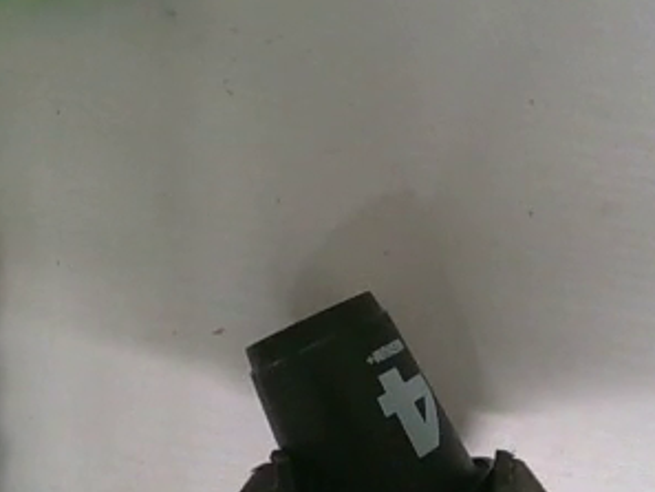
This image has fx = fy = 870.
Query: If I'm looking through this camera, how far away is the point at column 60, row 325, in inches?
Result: 6.3
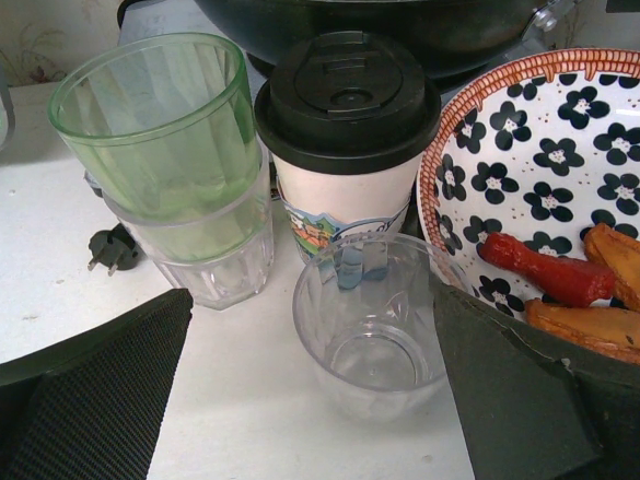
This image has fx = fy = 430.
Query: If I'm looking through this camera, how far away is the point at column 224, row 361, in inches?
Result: 9.4
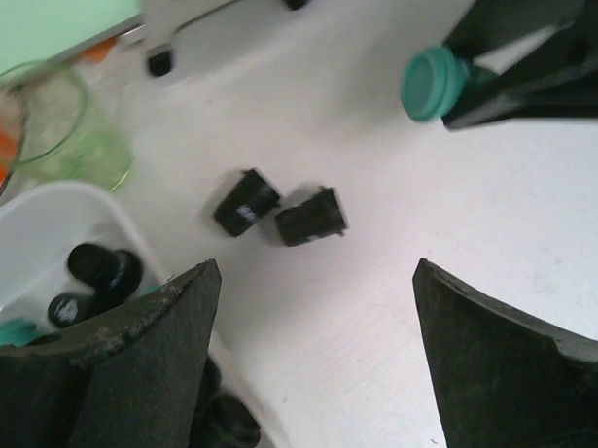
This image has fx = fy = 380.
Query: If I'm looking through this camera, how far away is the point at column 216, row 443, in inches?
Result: 7.9
